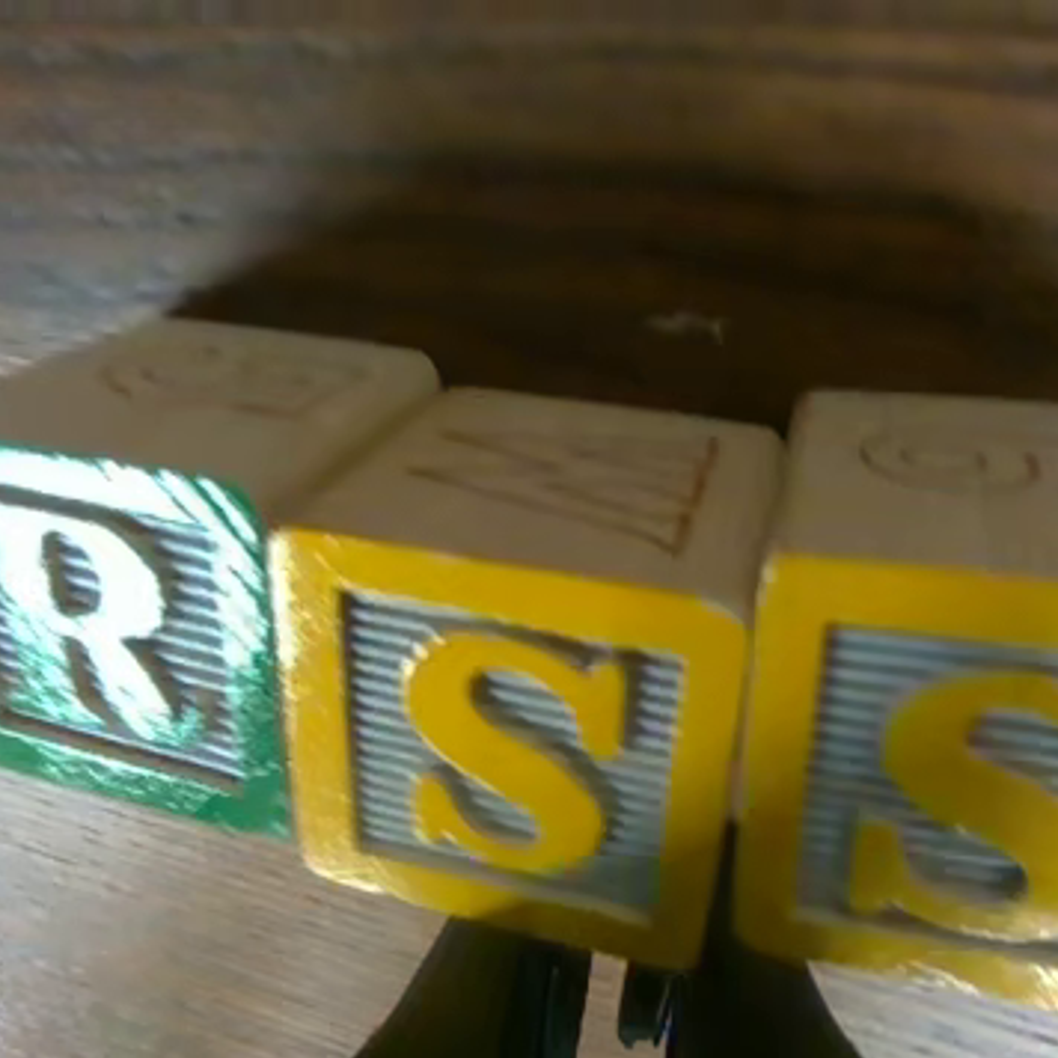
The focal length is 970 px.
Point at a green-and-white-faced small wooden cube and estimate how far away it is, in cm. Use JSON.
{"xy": [99, 476], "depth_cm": 6.3}
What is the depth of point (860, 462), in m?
0.063
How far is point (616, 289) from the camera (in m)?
0.079
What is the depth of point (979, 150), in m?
0.068
